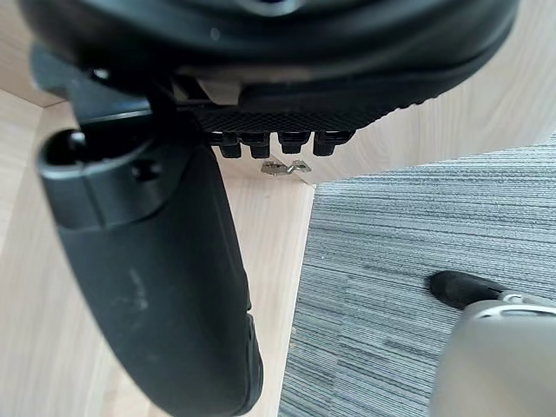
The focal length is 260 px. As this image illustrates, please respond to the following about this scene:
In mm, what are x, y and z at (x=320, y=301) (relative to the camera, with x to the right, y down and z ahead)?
(92, 215, 627)

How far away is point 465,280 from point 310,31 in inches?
22.66

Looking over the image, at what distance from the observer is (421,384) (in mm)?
504

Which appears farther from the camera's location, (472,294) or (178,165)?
(472,294)

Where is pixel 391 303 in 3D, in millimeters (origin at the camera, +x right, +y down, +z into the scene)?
(233, 196, 556)

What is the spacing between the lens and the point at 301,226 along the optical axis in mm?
648

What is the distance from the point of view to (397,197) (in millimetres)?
595

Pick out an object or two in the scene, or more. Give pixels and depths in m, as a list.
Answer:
- carpet (417,260): 0.551 m

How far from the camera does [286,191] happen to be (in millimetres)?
644

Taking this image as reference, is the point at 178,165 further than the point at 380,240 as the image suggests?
No

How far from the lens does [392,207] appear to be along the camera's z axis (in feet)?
1.954

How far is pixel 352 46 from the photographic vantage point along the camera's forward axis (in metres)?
0.046

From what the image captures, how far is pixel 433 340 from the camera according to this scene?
509 mm

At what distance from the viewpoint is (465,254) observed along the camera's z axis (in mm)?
515

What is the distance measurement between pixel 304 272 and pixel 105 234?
63.9 centimetres

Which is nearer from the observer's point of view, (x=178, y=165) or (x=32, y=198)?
(x=178, y=165)

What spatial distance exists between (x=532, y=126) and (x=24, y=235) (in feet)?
2.483

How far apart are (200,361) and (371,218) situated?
597mm
